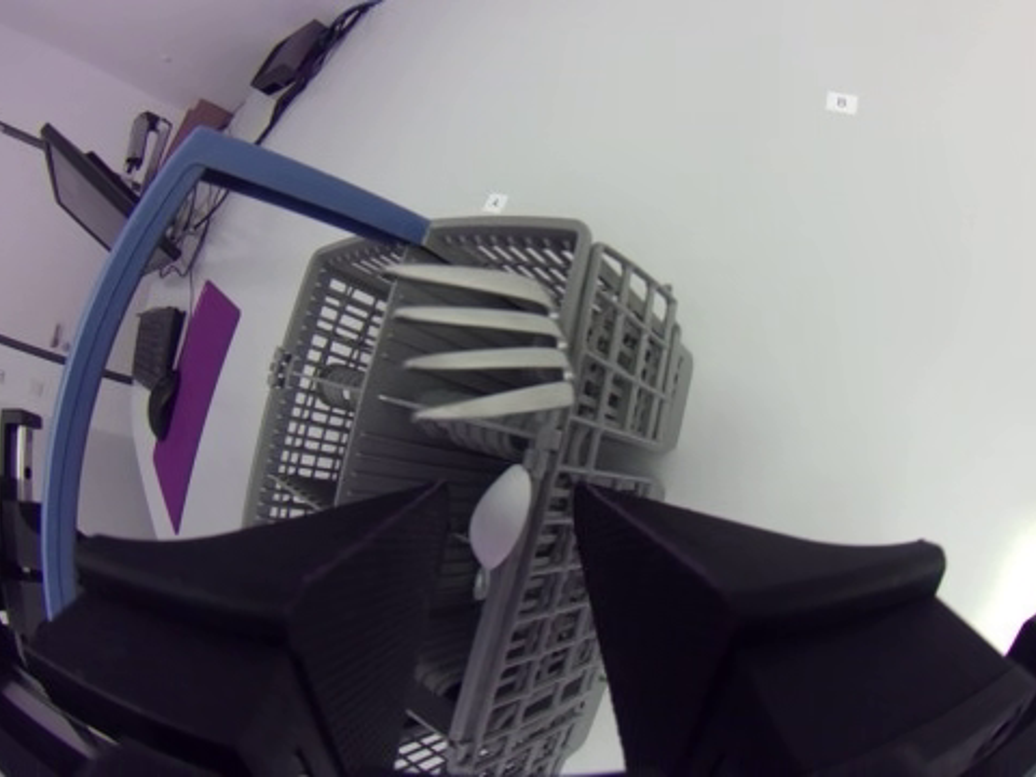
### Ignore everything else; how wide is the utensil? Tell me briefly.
I'd put it at 1.3 centimetres.

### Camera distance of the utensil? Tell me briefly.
Roughly 11.7 centimetres.

